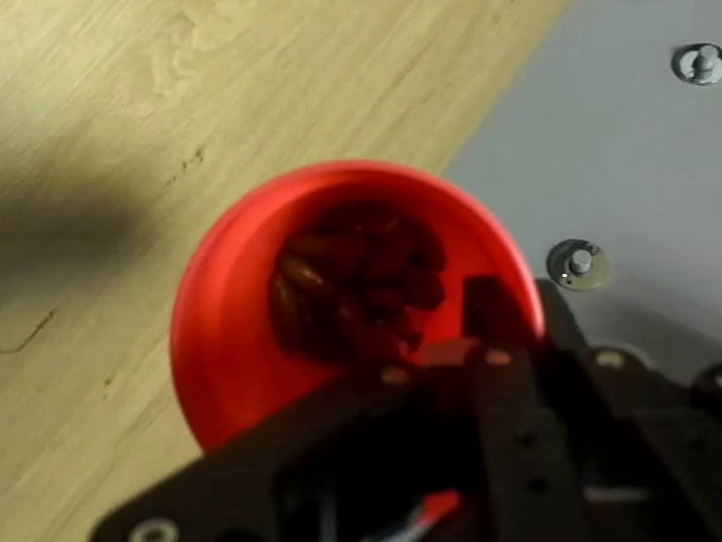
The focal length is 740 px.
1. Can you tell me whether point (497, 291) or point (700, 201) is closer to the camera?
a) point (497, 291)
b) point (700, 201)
a
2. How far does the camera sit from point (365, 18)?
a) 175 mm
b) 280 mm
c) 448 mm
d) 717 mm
c
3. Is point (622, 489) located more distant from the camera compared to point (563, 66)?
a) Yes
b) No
b
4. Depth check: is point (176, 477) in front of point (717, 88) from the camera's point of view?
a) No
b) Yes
b
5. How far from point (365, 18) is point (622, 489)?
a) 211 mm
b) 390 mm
b
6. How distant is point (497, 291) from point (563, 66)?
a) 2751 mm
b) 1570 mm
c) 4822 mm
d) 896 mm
d
